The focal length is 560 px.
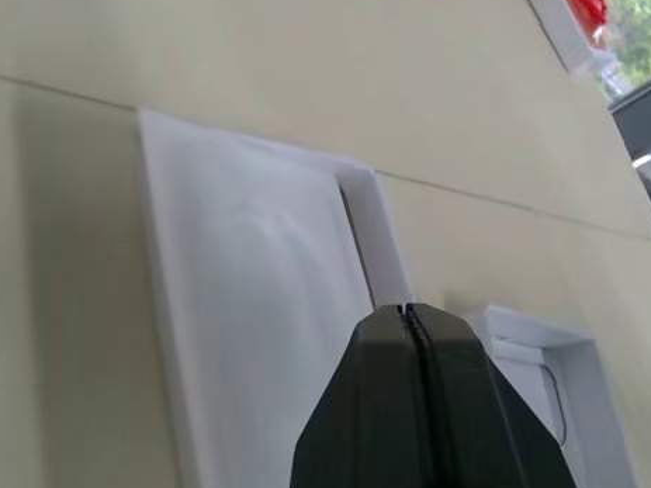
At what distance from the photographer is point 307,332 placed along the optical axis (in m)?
0.18

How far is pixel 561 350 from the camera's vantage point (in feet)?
0.94

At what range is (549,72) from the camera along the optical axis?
47.8 cm

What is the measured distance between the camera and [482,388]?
6.7 centimetres

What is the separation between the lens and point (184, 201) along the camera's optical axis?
172mm

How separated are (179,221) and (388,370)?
0.11 metres

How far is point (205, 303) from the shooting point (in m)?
0.16

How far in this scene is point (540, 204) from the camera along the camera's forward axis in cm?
35.4

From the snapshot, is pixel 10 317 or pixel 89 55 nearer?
pixel 10 317

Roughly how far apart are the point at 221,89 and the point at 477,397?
6.52 inches

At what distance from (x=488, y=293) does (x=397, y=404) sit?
213mm

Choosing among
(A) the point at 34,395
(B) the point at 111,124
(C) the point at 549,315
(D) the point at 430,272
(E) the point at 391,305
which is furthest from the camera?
(C) the point at 549,315

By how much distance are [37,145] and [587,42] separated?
0.48 metres

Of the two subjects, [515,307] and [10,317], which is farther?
[515,307]

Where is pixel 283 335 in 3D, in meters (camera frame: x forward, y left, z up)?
(0.176, 0.013, -0.029)

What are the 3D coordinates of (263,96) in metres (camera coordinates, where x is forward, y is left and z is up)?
(0.215, 0.023, 0.056)

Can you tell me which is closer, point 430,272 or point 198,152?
point 198,152

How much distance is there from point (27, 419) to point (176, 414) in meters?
0.03

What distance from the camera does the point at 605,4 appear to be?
1.837 feet

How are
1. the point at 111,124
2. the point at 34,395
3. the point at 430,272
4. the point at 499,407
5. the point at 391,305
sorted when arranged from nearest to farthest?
the point at 499,407
the point at 391,305
the point at 34,395
the point at 111,124
the point at 430,272

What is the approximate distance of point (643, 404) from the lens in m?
0.34

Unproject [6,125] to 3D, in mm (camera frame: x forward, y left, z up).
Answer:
(150, 84, 31)

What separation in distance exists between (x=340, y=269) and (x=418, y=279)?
4.3 centimetres
